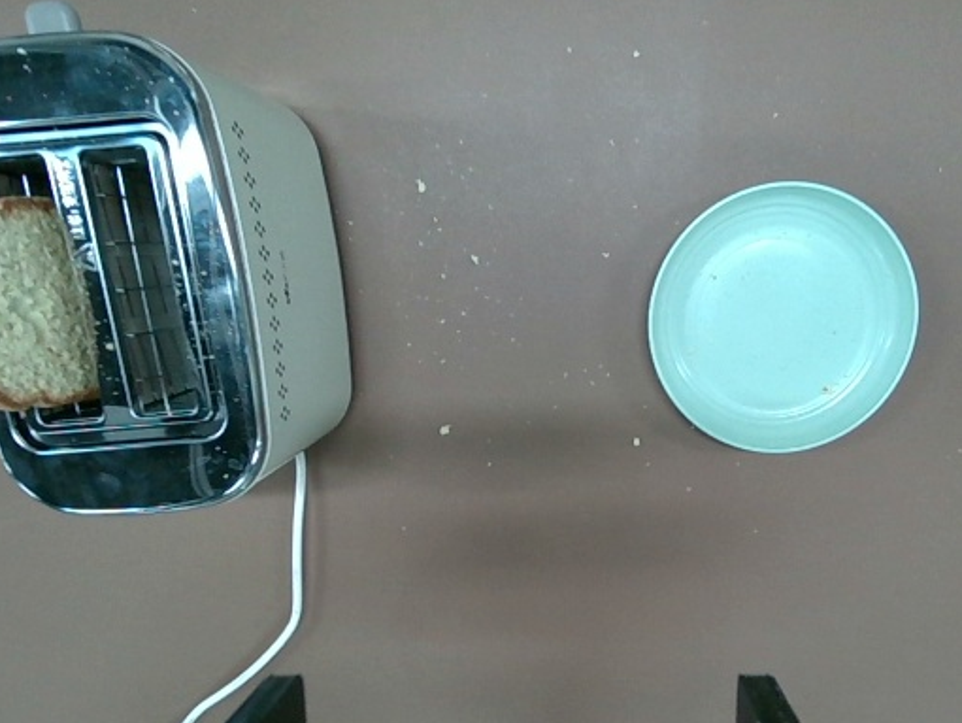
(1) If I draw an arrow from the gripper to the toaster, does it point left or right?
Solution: left
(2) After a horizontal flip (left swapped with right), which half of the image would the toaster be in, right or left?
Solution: right
